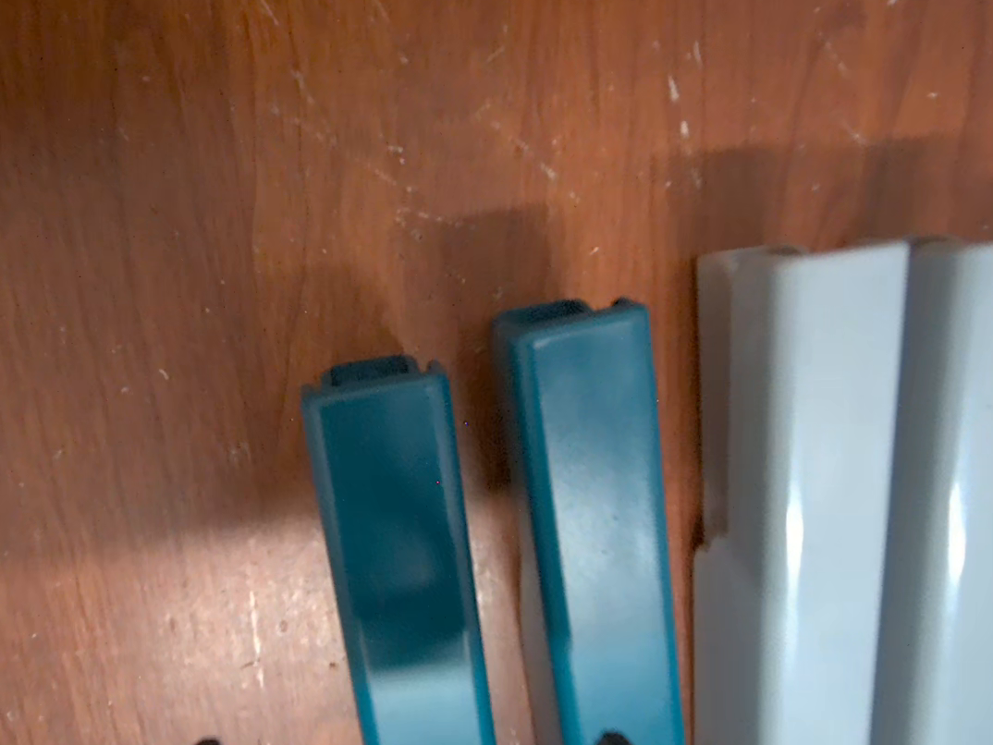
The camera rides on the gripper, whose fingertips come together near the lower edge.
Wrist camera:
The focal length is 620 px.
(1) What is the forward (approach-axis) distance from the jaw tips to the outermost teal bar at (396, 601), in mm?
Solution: 26
